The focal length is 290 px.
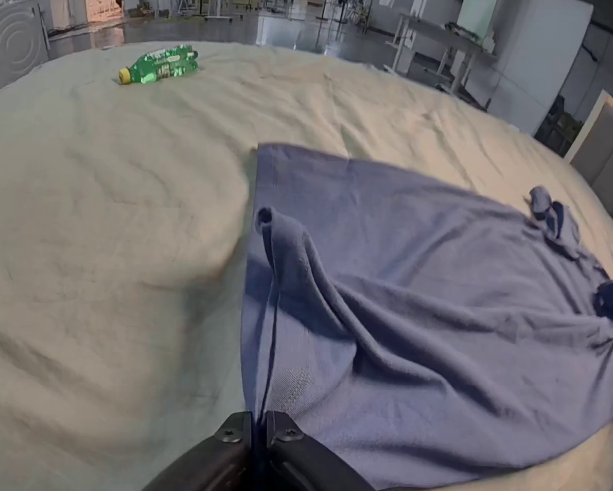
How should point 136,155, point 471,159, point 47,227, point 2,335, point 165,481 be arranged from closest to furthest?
point 165,481 < point 2,335 < point 47,227 < point 136,155 < point 471,159

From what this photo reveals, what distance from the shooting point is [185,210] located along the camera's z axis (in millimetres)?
236

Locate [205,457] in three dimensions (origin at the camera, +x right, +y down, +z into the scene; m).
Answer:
(-0.026, 0.058, 0.063)

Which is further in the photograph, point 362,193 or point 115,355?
point 362,193

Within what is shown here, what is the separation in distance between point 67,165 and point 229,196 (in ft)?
0.664

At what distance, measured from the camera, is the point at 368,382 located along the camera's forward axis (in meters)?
0.169

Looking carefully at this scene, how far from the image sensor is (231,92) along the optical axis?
433 mm

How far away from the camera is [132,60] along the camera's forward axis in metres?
0.552

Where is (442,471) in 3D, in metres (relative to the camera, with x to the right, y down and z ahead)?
(0.098, 0.142, 0.143)

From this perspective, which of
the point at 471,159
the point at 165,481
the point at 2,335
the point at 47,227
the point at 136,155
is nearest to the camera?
the point at 165,481

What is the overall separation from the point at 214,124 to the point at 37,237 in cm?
24.5

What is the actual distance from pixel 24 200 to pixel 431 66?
209.34 inches

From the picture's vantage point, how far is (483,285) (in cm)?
25.6

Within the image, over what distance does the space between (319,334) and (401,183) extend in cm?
23.1

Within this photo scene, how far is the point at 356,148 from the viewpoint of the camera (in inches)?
14.65

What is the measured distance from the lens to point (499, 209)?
36.0 cm

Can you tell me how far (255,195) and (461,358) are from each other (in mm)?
219

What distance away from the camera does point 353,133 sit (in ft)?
1.316

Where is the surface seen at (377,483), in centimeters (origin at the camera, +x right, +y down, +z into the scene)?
(4.7, 13.2, 12.9)

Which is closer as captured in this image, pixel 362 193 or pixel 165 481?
pixel 165 481

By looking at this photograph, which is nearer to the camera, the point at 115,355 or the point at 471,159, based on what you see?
the point at 115,355

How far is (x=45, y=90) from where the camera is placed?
414 millimetres

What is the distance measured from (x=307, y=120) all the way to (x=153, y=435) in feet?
1.332
